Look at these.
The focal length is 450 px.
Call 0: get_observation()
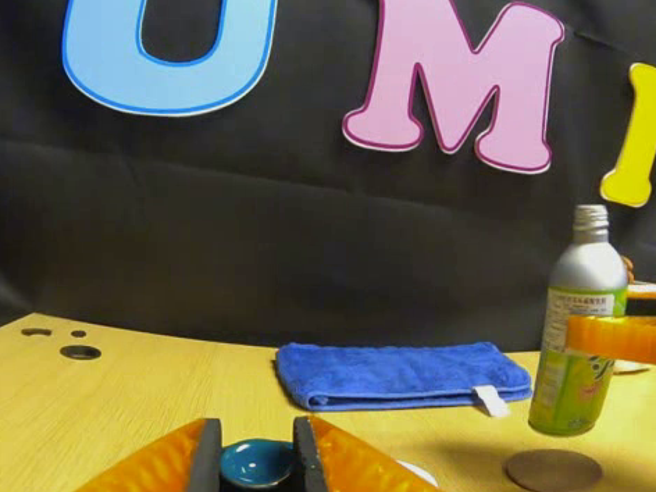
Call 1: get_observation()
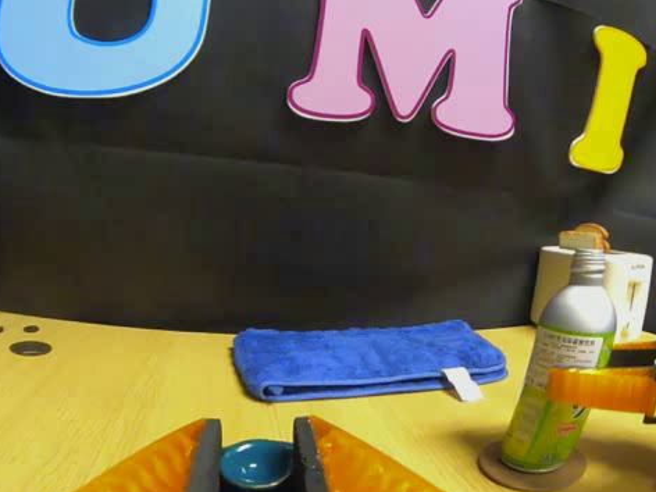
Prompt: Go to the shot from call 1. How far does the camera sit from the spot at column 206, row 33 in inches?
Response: From the lens, the spot at column 206, row 33 is about 20.5in away.

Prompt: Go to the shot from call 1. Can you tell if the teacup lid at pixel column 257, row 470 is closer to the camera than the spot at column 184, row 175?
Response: yes

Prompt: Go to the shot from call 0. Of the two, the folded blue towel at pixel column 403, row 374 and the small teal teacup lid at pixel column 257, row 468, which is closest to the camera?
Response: Of the folded blue towel at pixel column 403, row 374 and the small teal teacup lid at pixel column 257, row 468, the camera is closer to the small teal teacup lid.

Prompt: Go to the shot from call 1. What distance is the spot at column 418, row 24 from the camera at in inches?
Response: Relative to the camera, the spot at column 418, row 24 sits at a depth of 24.0in.

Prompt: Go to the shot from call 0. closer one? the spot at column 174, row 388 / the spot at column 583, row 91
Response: Of the spot at column 174, row 388 and the spot at column 583, row 91, the one in front from the camera's view is the spot at column 174, row 388.

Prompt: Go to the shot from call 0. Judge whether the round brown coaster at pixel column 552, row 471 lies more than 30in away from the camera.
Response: no

